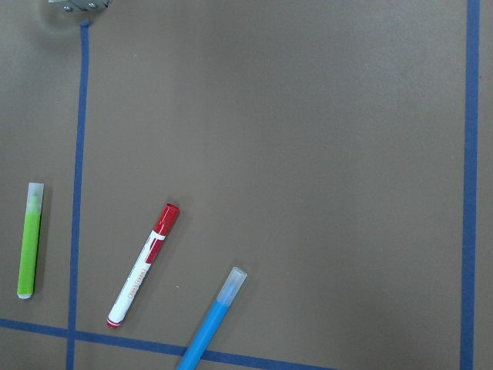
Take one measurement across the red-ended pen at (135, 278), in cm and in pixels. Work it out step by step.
True span ≈ 14.4 cm
Opposite edges: (110, 327), (173, 205)
Apparent span = √((173 − 110)² + (327 − 205)²) = 137 px
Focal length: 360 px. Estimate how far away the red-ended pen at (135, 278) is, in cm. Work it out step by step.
Depth = focal length × true span / apparent span = 360 × 14.4 / 137 = 37.8 cm
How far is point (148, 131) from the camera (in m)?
0.387
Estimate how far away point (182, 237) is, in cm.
37.1
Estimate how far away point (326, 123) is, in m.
0.340
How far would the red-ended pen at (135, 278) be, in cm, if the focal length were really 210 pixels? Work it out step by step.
Depth = focal length × true span / apparent span = 210 × 14.4 / 137 = 22.1 cm
